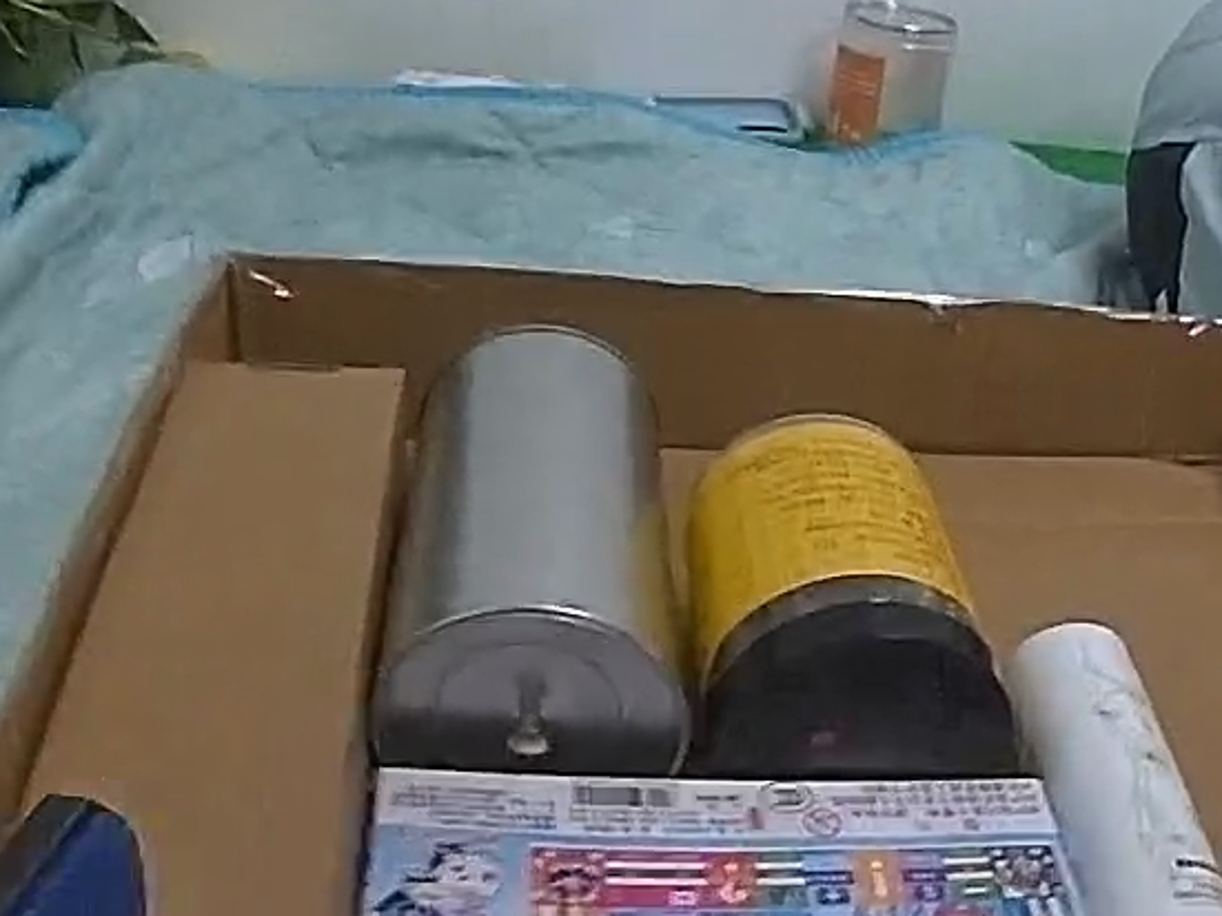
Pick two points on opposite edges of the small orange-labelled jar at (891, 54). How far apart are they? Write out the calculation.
True size: about 11.1 cm
Opposite edges: (877, 138), (901, 5)
Apparent size = sqrt((901 - 877)^2 + (138 - 5)^2) = 135 px
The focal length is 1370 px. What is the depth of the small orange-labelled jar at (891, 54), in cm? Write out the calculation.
Depth = focal length * true size / apparent size = 1370 * 11.1 / 135 = 112.6 cm
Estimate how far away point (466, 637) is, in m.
0.39
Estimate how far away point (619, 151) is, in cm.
99.8
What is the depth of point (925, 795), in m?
0.41
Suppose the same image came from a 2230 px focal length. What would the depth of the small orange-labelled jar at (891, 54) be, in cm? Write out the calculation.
Depth = focal length * true size / apparent size = 2230 * 11.1 / 135 = 183.4 cm
